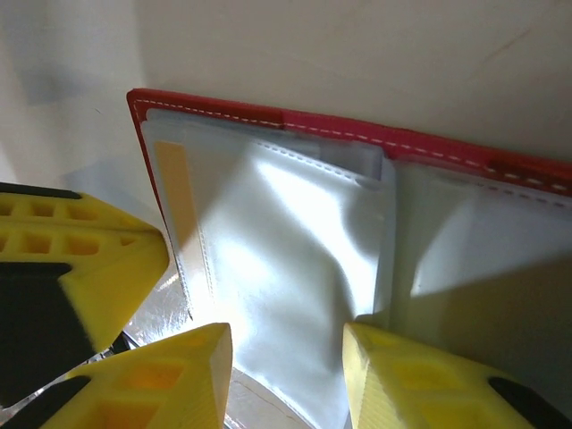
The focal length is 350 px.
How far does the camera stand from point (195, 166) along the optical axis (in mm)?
102

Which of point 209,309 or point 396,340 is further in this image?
point 209,309

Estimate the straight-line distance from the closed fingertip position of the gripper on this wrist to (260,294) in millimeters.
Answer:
22

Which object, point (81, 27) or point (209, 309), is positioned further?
point (209, 309)

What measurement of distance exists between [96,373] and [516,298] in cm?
7.8

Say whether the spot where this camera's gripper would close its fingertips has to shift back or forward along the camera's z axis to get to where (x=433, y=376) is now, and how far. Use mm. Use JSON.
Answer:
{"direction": "back", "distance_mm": 24}

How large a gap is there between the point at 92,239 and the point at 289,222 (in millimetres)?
71

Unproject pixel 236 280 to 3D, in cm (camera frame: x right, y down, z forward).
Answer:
(-1.6, 2.2, 11.9)

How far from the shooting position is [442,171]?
6.1 cm

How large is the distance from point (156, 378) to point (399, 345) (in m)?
0.052

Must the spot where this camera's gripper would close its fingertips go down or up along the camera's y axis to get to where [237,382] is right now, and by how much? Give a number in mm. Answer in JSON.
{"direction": "down", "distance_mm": 52}

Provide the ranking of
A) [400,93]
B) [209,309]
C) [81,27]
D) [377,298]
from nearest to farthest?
1. [400,93]
2. [377,298]
3. [81,27]
4. [209,309]

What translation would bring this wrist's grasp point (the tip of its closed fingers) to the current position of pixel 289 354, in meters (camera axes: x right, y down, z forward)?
(0.000, 0.014, 0.025)

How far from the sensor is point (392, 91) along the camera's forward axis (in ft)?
0.202

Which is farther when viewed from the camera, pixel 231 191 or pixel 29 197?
pixel 29 197

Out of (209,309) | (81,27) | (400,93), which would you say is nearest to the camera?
(400,93)

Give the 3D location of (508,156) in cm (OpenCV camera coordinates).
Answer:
(3.5, -0.9, 5.4)

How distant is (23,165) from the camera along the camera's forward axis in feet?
0.826

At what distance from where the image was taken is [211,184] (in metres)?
0.102

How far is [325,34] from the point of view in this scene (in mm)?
65

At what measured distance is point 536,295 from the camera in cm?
6.0

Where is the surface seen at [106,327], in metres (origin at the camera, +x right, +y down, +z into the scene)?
(-0.058, 0.037, 0.113)

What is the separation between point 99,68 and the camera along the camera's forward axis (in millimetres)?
122

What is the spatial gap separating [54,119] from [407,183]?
17.8cm

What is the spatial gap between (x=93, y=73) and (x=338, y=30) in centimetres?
10.3

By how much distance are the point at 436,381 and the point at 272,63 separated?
7.3cm

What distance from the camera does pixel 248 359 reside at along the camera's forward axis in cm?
14.2
